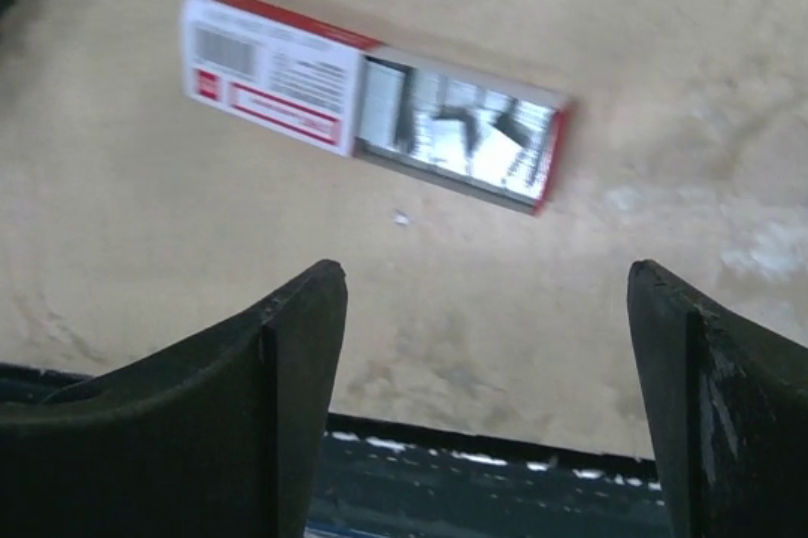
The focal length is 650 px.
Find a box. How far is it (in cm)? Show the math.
Pixel: (456, 126)
Edges: (348, 156), (383, 44)
Size in the image = √((383 - 348)² + (156 - 44)²) = 117 px
Actual size ≈ 3.9 cm
Depth = focal length · actual size / size in the image = 650 · 3.9 / 117 = 21.7 cm
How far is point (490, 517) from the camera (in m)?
0.278
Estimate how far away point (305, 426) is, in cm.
11.8
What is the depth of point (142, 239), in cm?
29.5
